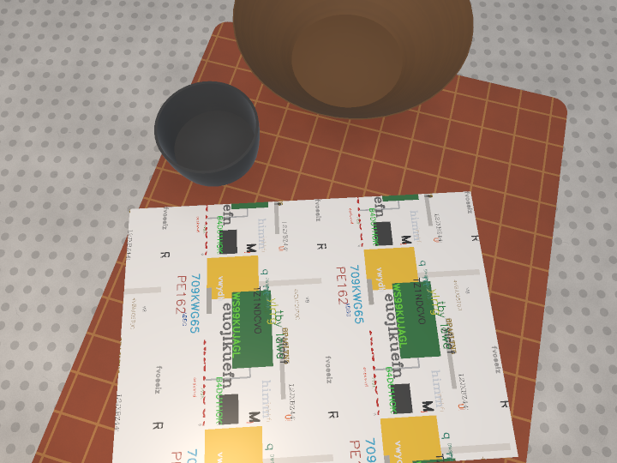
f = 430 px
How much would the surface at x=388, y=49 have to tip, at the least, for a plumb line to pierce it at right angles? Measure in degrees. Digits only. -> 0
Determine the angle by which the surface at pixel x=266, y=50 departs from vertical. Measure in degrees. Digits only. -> 40
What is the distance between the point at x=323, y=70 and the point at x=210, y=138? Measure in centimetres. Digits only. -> 12.4
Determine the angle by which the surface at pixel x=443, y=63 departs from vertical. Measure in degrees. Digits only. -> 39
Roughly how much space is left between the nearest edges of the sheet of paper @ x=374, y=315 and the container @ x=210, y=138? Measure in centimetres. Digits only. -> 1.7
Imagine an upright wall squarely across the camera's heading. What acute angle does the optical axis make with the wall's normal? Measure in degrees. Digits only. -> 73
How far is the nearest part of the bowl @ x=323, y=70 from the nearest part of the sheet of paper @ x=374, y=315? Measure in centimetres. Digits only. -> 6.8
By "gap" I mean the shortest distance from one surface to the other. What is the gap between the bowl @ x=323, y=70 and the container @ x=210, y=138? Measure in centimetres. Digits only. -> 2.1
